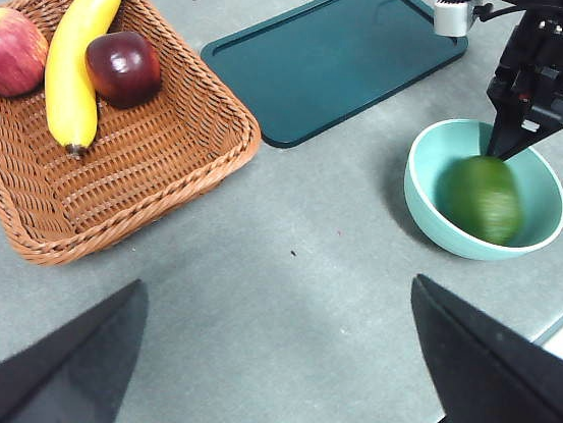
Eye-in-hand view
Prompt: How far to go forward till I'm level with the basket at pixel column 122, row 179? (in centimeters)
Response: around 27.0 cm

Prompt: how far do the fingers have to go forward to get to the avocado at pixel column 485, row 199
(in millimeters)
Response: around 219 mm

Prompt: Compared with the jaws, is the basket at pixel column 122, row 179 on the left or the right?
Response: left

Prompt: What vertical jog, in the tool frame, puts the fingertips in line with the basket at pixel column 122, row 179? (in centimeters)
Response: down 7.0 cm

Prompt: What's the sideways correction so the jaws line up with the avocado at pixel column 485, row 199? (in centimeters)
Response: right 15.3 cm

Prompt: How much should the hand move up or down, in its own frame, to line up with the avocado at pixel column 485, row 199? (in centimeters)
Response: down 6.7 cm

